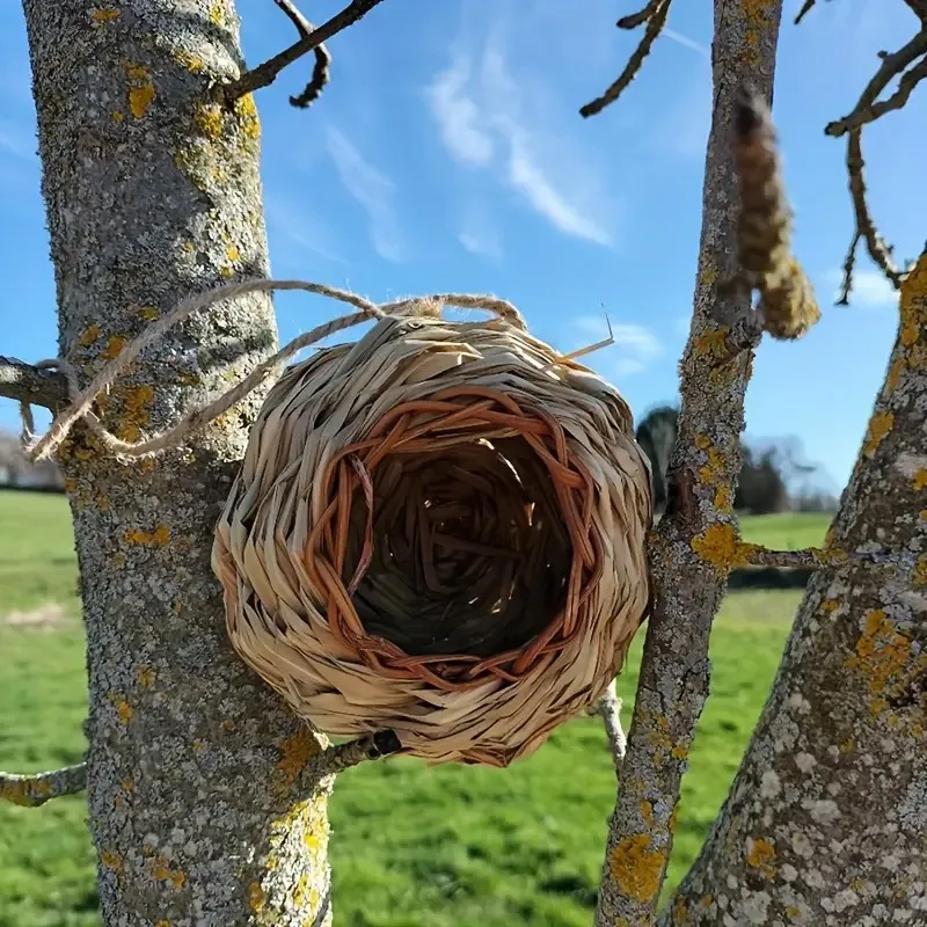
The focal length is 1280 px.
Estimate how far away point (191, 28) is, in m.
0.366
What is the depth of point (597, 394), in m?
0.336
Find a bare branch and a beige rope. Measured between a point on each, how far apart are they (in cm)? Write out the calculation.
Bare branch: at (612, 723), depth ≈ 39.6 cm
Beige rope: at (247, 384), depth ≈ 34.0 cm
Difference in the image plane ≈ 14.5 cm
Depth difference = 39.6 - 34.0 = 5.6 cm
Total distance = √(difference in the image plane² + depth difference²) = √(14.5² + 5.6²) = 15.5 cm
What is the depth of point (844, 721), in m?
0.294
